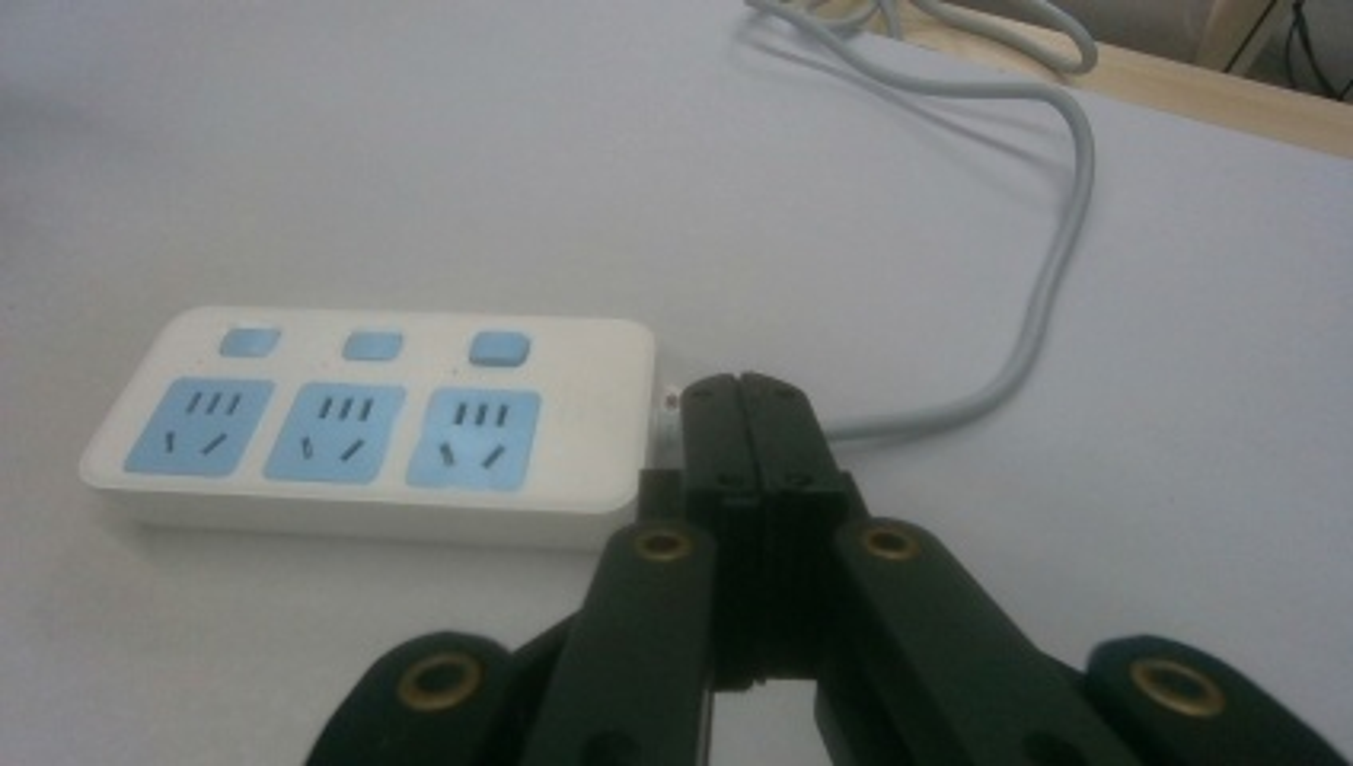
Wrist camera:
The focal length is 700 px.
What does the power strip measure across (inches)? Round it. 3 inches
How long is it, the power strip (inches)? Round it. 7 inches
